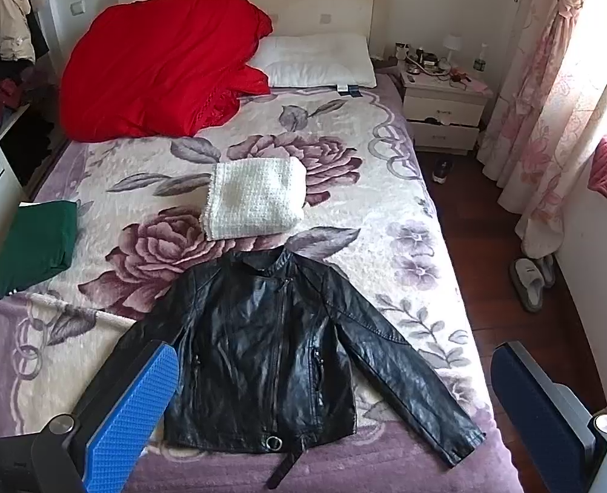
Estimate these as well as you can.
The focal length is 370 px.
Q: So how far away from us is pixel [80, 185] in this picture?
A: about 109.0 centimeters
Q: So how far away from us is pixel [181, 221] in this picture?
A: about 96.1 centimeters
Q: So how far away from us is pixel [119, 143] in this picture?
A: about 123.8 centimeters
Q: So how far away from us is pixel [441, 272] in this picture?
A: about 87.7 centimeters
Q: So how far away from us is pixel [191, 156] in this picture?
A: about 115.9 centimeters
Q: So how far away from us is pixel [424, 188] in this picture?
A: about 105.2 centimeters
